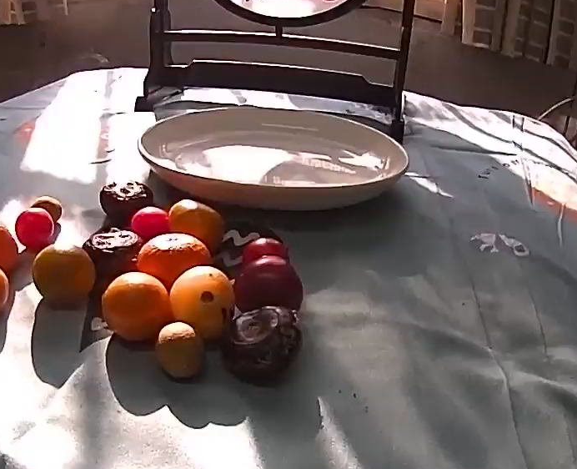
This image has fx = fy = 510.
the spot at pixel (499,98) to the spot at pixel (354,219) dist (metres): 1.008
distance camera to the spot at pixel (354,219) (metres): 0.428
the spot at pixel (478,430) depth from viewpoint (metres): 0.230
